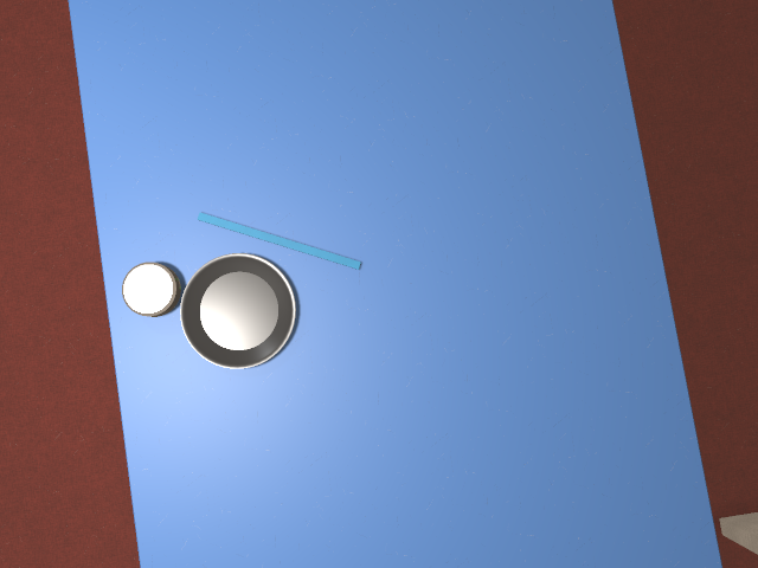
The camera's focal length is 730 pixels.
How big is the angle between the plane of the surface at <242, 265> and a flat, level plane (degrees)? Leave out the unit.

22

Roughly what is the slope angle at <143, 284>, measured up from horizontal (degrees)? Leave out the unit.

0

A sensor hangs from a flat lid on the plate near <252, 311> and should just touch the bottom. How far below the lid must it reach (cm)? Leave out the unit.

1.0

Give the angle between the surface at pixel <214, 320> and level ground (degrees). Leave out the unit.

0

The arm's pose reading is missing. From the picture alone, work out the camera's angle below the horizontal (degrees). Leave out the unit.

85

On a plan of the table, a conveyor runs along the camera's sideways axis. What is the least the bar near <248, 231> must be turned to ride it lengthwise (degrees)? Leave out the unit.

17

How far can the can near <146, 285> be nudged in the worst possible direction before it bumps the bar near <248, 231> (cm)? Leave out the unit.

8.9

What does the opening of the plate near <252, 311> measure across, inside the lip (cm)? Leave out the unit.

17.3

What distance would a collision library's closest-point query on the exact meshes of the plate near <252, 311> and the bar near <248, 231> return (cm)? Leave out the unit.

2.9

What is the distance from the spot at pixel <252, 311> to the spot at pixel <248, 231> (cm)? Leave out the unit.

12.9

